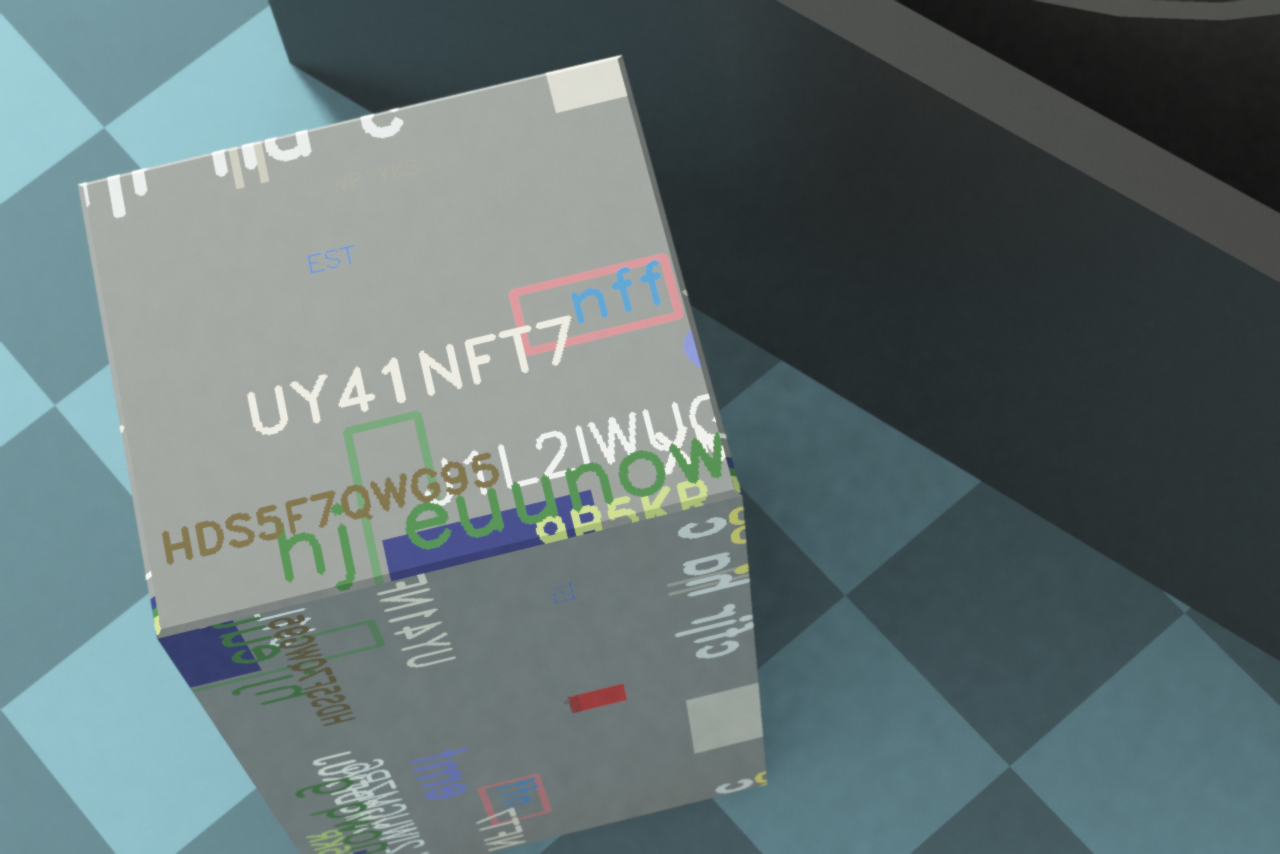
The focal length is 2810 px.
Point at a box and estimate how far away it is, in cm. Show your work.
Position in the image: (435, 470)
Edge pixels: (142, 552), (719, 415)
Apparent size = sqrt((719 - 142)^2 + (552 - 415)^2) = 593 px
Actual size ≈ 7.5 cm
Depth = focal length * actual size / apparent size = 2810 * 7.5 / 593 = 35.5 cm
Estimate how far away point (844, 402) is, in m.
0.496
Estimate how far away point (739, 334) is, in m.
0.503
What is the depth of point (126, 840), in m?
0.473
